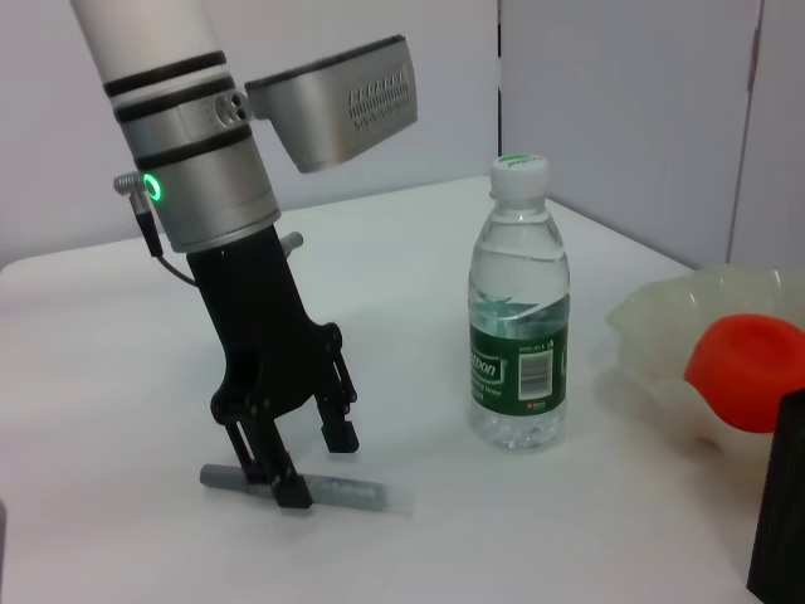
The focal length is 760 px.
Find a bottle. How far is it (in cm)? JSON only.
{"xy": [518, 273], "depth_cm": 42.6}
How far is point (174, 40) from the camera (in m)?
0.332
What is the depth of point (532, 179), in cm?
40.8
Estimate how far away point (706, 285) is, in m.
0.554
